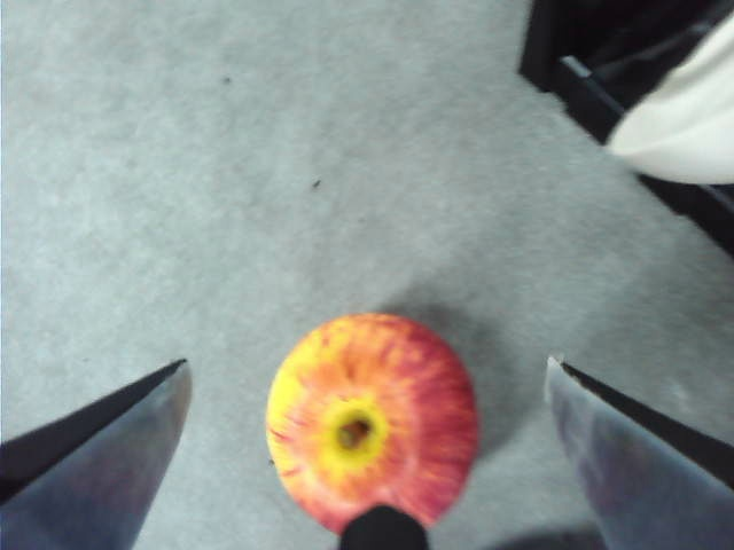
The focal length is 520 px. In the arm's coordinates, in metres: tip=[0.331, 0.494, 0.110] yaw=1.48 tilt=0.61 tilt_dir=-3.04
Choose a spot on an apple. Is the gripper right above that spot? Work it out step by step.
Apple: at (374, 417)
Spot straight below the gripper: (385, 376)
Offset right in the image ≈ -0.004 m
Offset up in the image ≈ -0.012 m
Image right, in the arm's axes = (cos(yaw), sin(yaw)) = (cos(1.48), sin(1.48)) = (0.091, 0.996)
Image up, in the arm's axes = (-sin(yaw), cos(yaw)) = (-0.996, 0.091)
Move = offset right × image right + offset up × image up = -0.004 × (0.091, 0.996) + (-0.012) × (-0.996, 0.091) = (0.012, -0.005) m
Goal = tip + move = (0.331, 0.494) + (0.012, -0.005) = (0.343, 0.489) m
Length of the move = √(0.012² + (-0.005)²) = 0.013 m
Lined up (within 0.02 m)? 0.013 < 0.02, so yes
